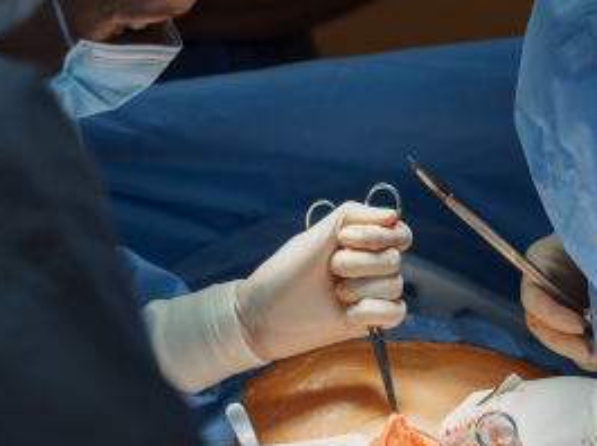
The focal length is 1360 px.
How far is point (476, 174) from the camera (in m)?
1.426
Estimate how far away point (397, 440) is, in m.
1.210
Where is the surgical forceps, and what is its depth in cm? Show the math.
Pixel: (372, 329)
Edge pixels: (366, 194), (390, 411)
Span in the image = sqrt((390 - 366)^2 + (411 - 194)^2) = 218 px
Actual span ≈ 20.2 cm
Depth = focal length * actual span / span in the image = 1360 * 20.2 / 218 = 126.0 cm
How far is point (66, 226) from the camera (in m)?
0.608
